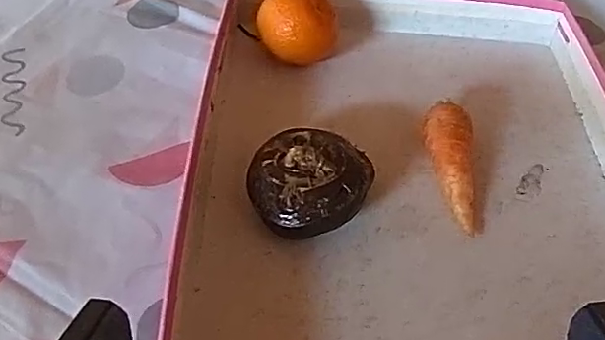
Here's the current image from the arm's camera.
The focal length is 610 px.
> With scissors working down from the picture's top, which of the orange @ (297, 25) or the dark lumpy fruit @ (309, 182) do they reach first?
the orange
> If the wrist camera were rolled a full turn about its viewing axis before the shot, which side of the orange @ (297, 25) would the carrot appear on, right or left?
right
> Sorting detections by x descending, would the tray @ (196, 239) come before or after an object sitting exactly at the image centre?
after
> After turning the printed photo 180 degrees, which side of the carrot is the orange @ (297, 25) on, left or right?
right
